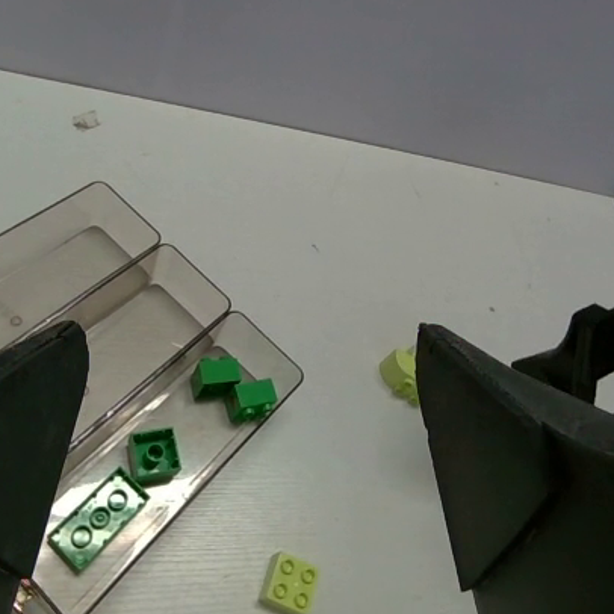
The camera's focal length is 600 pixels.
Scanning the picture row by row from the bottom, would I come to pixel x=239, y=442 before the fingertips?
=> Yes.
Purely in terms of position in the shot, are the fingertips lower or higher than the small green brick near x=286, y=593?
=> The fingertips are higher in the shot.
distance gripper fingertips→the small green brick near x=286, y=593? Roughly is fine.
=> Something like 323 mm.
